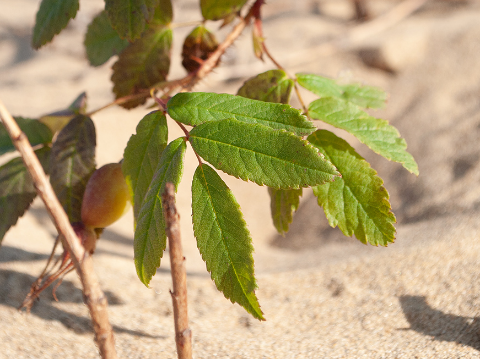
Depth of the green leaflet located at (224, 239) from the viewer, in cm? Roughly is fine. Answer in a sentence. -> The green leaflet located at (224, 239) sits 17 cm from the camera.
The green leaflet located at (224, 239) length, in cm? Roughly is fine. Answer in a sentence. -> End to end, the green leaflet located at (224, 239) spans about 4 cm.
